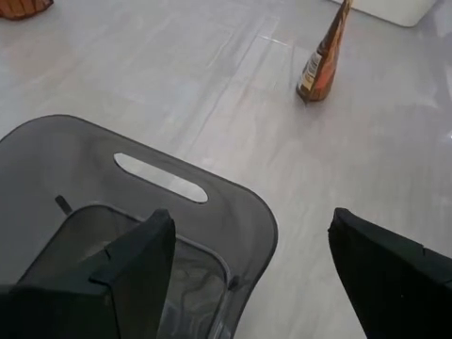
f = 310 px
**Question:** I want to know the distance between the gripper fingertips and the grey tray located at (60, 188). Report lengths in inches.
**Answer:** 5.3in

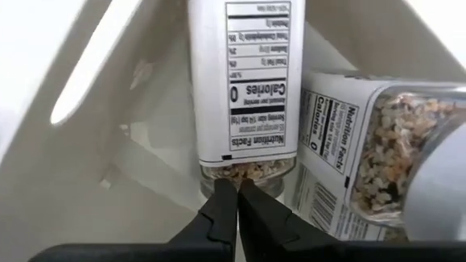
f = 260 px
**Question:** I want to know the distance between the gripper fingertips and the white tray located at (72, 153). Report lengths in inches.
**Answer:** 4.0in

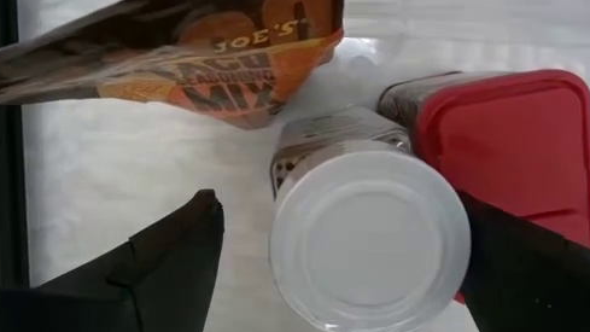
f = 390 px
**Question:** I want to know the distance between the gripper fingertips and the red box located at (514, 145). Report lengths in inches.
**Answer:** 2.1in

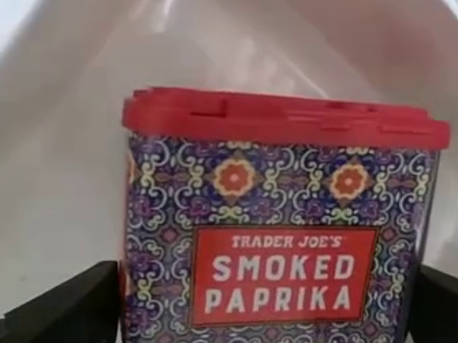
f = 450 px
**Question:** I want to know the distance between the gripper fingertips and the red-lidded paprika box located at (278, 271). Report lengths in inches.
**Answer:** 0.9in

